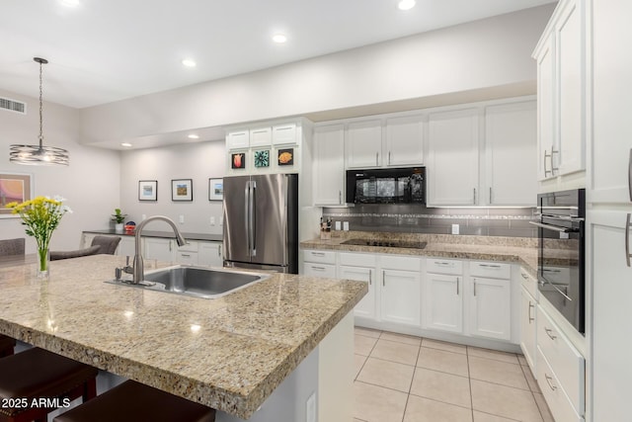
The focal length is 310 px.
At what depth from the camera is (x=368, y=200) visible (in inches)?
137

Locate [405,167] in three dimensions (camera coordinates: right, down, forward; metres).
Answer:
(0.98, -0.48, 3.36)

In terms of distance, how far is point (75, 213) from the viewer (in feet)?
16.6

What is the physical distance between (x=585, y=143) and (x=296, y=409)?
5.57 feet

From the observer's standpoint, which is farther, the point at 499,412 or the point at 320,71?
the point at 320,71

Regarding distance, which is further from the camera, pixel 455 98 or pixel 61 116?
pixel 61 116

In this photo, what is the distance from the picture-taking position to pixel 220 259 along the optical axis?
4.12 m

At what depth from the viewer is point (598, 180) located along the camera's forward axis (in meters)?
1.28

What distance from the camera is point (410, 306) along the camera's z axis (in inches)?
123

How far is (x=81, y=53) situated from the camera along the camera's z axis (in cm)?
329

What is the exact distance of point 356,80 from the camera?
3.18m

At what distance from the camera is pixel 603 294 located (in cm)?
122

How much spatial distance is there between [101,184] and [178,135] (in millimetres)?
2120

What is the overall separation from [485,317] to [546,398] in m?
0.95

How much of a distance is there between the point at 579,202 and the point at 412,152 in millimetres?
2021

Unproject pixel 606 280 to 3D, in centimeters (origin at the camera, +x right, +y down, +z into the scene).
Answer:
(114, 27, 120)

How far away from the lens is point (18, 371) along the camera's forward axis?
128 cm

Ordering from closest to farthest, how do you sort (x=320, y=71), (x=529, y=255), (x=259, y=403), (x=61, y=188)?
(x=259, y=403) < (x=529, y=255) < (x=320, y=71) < (x=61, y=188)

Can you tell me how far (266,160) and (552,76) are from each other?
110 inches

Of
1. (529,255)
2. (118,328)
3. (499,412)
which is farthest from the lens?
(529,255)

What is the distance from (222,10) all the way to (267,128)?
54.0 inches

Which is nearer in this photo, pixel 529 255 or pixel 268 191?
pixel 529 255

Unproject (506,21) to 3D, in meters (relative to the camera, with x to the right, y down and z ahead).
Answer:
(1.63, -1.62, 2.62)
